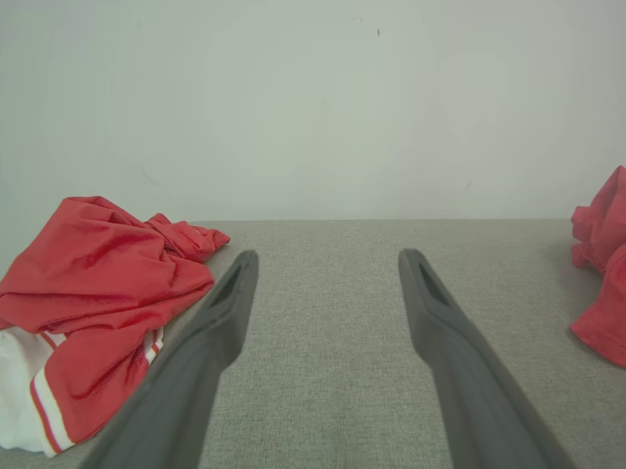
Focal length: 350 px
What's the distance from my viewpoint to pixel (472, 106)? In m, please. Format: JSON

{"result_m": 0.579}

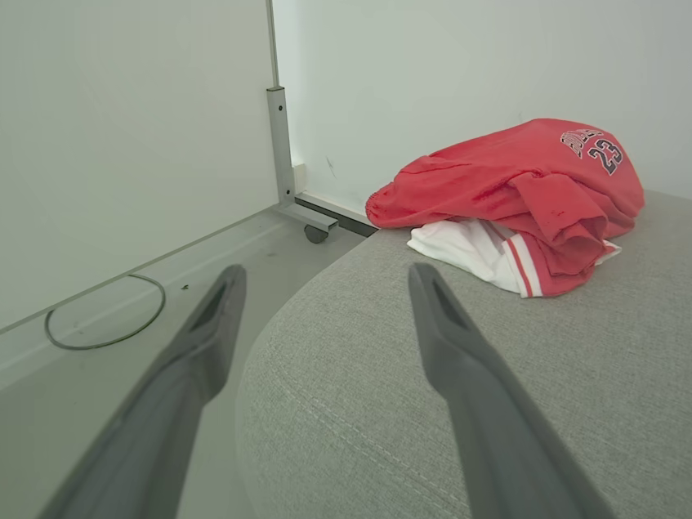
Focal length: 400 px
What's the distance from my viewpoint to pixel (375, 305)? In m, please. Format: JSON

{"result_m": 0.333}

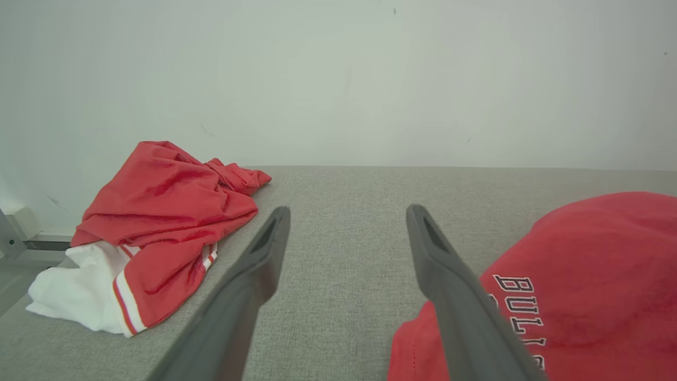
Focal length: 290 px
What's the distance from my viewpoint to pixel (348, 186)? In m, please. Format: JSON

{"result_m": 0.408}

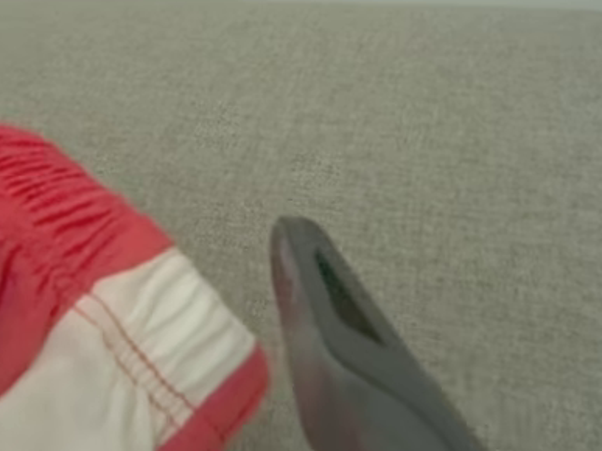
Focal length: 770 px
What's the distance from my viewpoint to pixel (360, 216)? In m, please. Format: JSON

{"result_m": 0.212}

